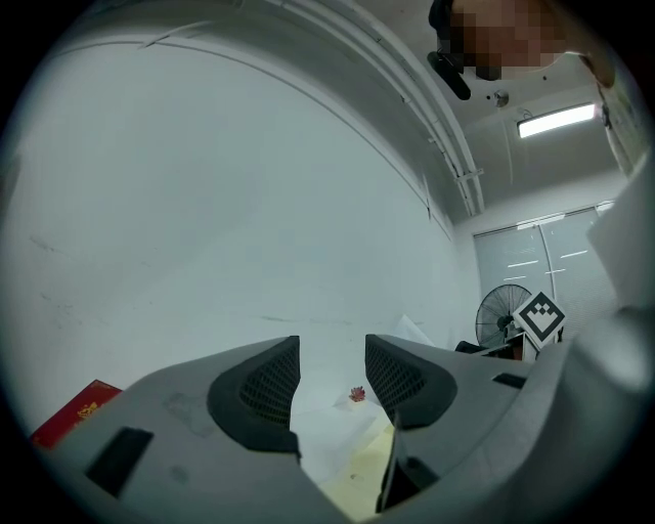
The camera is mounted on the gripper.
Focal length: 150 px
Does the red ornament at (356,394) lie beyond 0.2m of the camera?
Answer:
Yes.
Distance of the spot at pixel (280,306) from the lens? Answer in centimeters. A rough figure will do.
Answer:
39cm.
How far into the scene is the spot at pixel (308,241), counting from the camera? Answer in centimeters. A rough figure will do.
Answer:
48cm.
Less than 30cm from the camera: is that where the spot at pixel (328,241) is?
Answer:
No.
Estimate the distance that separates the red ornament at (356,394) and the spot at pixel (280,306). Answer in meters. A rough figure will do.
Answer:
0.40m.
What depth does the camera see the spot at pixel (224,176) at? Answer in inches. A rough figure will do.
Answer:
14in.
